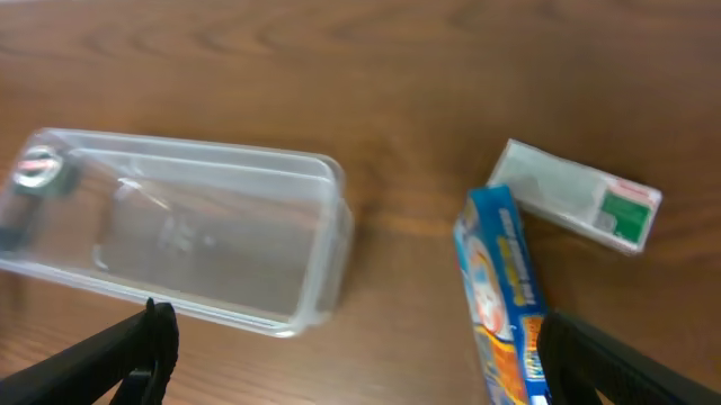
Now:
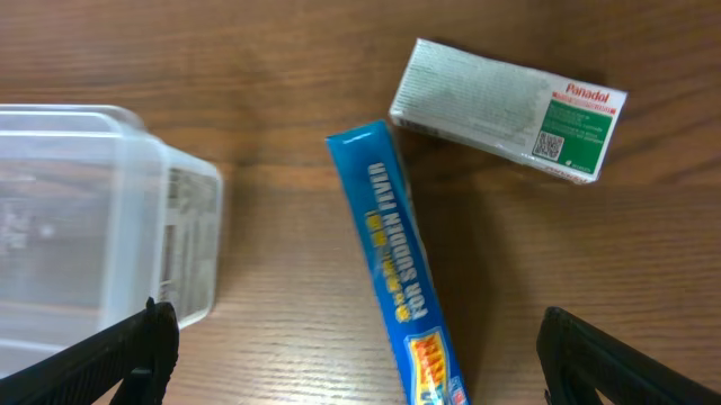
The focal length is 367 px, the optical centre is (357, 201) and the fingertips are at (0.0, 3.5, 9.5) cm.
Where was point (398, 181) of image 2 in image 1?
[516, 221]
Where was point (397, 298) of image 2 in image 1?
[516, 290]
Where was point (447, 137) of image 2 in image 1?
[528, 208]
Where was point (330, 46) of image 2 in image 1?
[442, 137]
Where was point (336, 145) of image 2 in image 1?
[476, 194]
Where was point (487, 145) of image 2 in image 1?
[558, 215]
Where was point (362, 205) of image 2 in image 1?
[493, 231]
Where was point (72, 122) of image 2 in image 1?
[292, 164]
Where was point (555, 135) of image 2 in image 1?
[609, 214]
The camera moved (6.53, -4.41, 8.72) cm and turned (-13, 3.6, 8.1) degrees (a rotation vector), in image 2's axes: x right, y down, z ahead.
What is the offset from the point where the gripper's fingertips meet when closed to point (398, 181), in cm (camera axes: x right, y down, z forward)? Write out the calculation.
In image 1: (516, 221)
Lens distortion: small
Without the rotation = (516, 221) rotated by (13, -3.6, -8.1) degrees = (488, 117)
Shift in x = 488 - 398 = 90 px
Pixels from centre = 488 - 357 = 131 px
Depth = (focal length * move right - pixels from centre * move ahead) / shift = (367 * 6.53 - 131 * 8.72) / 90 = (2396.51 - 1142.32) / 90 = 1254.19 / 90 = 13.9 cm
Right of the camera = (x - centre x) * depth / focal length = (398 - 357) * 13.9 / 367 = 1.6 cm
Down from the camera = (y - centre y) * depth / focal length = (181 - 201) * 13.9 / 367 = -0.8 cm
Offset = (right, down, depth) - fingertips = (1.6, -0.8, 13.9) - (0.0, 3.5, 9.5) = (1.6, -4.3, 4.4) cm
Between the fingers? no
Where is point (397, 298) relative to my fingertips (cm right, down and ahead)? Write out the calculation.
In image 1: (516, 290)
Lens distortion: small
Without the rotation = (516, 290) rotated by (13, -3.6, -8.1) degrees = (491, 184)
Shift in y = 184 - 298 = -114 px
Pixels from centre = 184 - 201 = -17 px
Depth = (focal length * move down - pixels from centre * move ahead) / shift = (367 * (-4.41) - (-17) * 8.72) / (-114) = (-1618.47 - (-148.24)) / (-114) = -1470.23 / (-114) = 12.9 cm
Right of the camera = (x - centre x) * depth / focal length = (397 - 357) * 12.9 / 367 = 1.4 cm
Down from the camera = (y - centre y) * depth / focal length = (298 - 201) * 12.9 / 367 = 3.4 cm
Offset = (right, down, depth) - fingertips = (1.4, 3.4, 12.9) - (0.0, 3.5, 9.5) = (1.4, -0.1, 3.4) cm
Between the fingers? no
